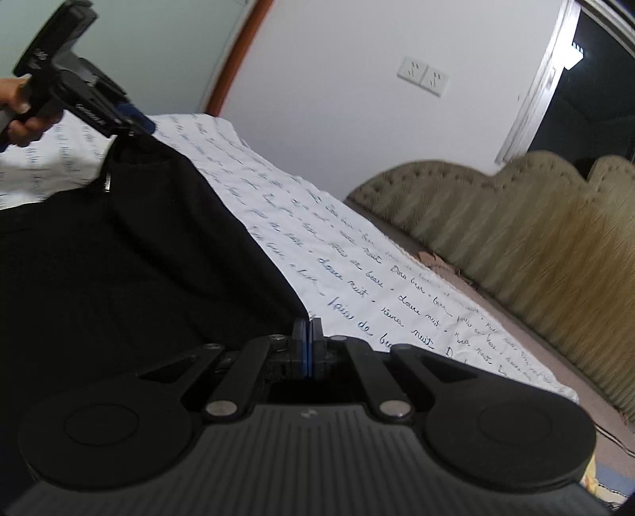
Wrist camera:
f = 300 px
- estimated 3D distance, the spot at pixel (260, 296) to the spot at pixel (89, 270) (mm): 172
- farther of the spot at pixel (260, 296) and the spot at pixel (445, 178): spot at pixel (445, 178)
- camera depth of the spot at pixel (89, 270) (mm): 224
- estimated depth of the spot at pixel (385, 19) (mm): 879
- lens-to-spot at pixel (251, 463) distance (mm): 43
